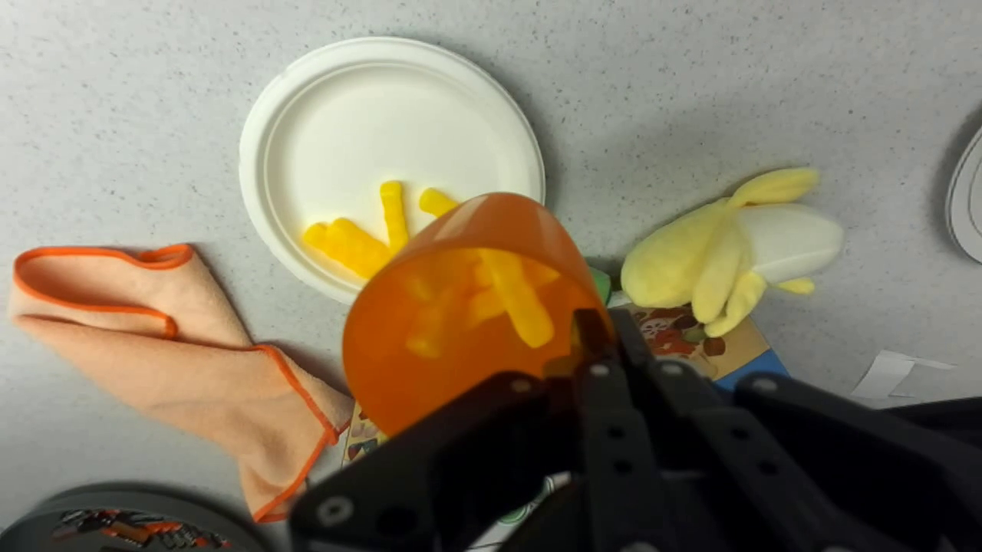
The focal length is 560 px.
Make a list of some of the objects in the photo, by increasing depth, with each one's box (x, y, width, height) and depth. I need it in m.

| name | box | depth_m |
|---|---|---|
| banana plush toy | [621, 169, 222, 168] | 0.315 |
| white plate | [239, 38, 306, 266] | 0.317 |
| yellow toy french fry | [380, 180, 29, 73] | 0.337 |
| yellow toy french fry | [419, 188, 39, 29] | 0.342 |
| yellow toy french fry | [302, 218, 89, 61] | 0.351 |
| green object | [589, 267, 22, 38] | 0.365 |
| orange cloth | [9, 245, 344, 277] | 0.388 |
| white paper scrap | [851, 350, 105, 49] | 0.449 |

